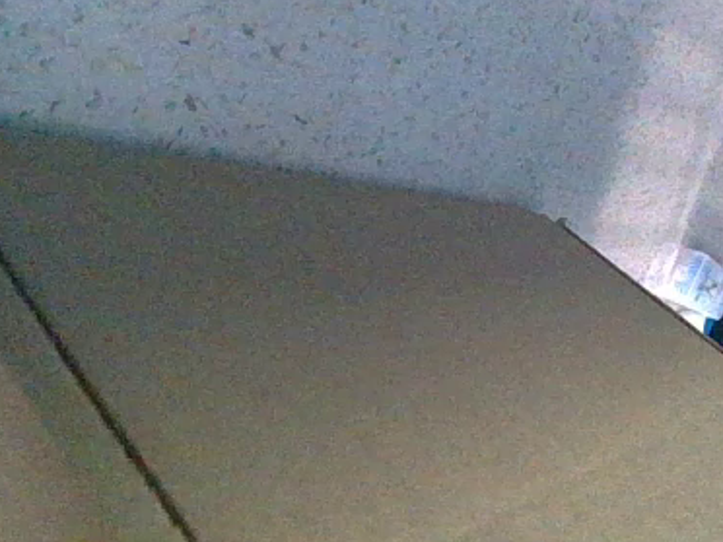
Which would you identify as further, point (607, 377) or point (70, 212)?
point (607, 377)

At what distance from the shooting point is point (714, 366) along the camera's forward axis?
0.28m

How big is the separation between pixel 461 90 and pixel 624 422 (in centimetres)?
15.1

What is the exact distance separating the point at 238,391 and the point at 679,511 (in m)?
0.11

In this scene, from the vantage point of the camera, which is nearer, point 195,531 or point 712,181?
point 195,531

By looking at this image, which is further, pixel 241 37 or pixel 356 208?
pixel 356 208

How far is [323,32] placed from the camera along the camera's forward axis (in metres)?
0.24

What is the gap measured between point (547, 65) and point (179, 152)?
182 mm

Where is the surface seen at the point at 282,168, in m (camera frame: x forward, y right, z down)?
(0.247, -0.024, -0.032)

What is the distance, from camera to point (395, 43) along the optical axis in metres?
0.26

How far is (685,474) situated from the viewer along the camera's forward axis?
18.7 cm

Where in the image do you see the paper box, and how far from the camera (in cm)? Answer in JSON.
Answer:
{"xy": [403, 445], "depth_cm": 14.2}

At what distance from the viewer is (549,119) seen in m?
0.35

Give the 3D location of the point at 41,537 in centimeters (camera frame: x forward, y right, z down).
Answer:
(11.3, -4.7, 3.9)

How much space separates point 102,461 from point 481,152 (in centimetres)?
24.2

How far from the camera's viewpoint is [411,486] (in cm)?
13.2

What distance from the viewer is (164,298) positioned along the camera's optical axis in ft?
0.50

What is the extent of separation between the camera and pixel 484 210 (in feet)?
1.02
